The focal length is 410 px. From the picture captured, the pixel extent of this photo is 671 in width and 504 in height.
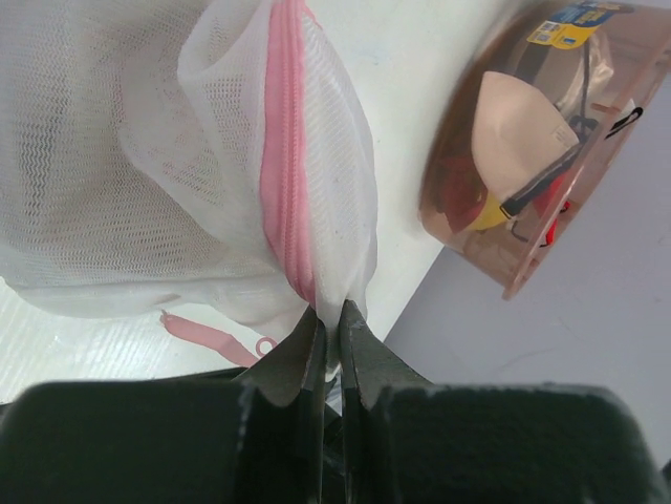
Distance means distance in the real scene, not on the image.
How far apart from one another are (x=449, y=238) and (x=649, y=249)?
1.253 ft

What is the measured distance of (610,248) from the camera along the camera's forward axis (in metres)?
0.695

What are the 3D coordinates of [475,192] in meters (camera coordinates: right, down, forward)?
(0.160, -0.077, 0.478)

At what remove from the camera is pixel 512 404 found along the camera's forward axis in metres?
0.032

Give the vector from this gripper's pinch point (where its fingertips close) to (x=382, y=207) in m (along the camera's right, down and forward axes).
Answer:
(0.052, -0.075, 0.317)

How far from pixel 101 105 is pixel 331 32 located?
157 mm

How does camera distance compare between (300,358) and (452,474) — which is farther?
(300,358)

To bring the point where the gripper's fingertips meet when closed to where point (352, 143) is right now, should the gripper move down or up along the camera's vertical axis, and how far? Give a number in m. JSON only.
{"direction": "up", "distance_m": 0.056}

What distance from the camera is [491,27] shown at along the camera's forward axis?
434 mm

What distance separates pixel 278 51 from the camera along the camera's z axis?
4.53 inches

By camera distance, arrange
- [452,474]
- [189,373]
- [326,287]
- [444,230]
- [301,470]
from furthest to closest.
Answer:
[444,230], [189,373], [326,287], [301,470], [452,474]

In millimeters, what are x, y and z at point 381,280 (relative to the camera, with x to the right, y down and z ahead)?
(62, 32, 597)

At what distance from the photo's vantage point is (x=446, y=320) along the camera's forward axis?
0.797 m

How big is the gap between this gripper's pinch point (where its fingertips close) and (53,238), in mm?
124

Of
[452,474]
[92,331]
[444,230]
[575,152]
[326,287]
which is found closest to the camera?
[452,474]

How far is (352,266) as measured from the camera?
13.3 cm

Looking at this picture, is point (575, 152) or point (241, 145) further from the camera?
point (575, 152)

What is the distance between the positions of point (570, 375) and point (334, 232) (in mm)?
732

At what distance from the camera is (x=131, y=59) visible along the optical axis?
17.9cm

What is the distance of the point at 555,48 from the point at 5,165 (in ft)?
1.580

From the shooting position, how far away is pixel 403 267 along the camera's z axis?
63.7 centimetres

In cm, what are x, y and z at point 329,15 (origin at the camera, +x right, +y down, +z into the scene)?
(-0.5, -15.4, 25.8)

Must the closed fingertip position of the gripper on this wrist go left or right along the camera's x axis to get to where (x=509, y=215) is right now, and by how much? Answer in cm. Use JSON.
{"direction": "right", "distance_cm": 19.0}

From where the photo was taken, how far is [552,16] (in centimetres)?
44.0

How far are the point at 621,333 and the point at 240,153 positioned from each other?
0.762 m

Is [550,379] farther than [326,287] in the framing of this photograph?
Yes

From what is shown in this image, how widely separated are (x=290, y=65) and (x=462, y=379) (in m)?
0.759
